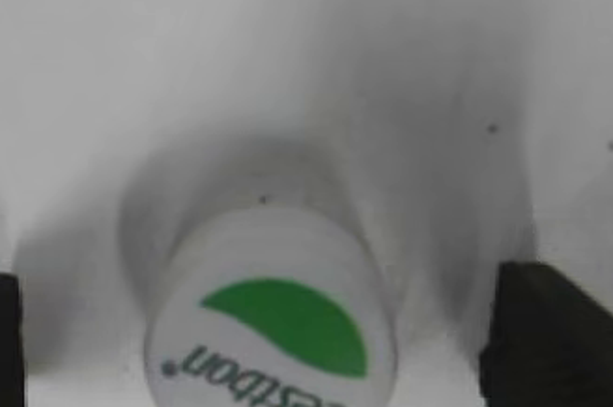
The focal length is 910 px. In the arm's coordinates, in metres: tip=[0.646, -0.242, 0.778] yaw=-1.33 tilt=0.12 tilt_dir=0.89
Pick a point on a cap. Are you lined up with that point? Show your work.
Cap: pixel (264, 336)
Spot straight below the gripper: (263, 340)
Error right in the picture ≈ 0.001 m
Error up in the picture ≈ 0.014 m
Picture right, in the arm's axes = (cos(yaw), sin(yaw)) = (cos(-1.33), sin(-1.33)) = (0.238, -0.971)
Picture up, in the arm's axes = (-sin(yaw), cos(yaw)) = (0.971, 0.238)
Move = error right × picture right + error up × picture up = 0.001 × (0.238, -0.971) + 0.014 × (0.971, 0.238) = (0.014, 0.002) m
New position = tip + move = (0.646, -0.242) + (0.014, 0.002) = (0.660, -0.240) m
Distance to move = √(0.014² + 0.002²) = 0.014 m
Lined up (within 0.02 m)? 0.014 < 0.02, so yes
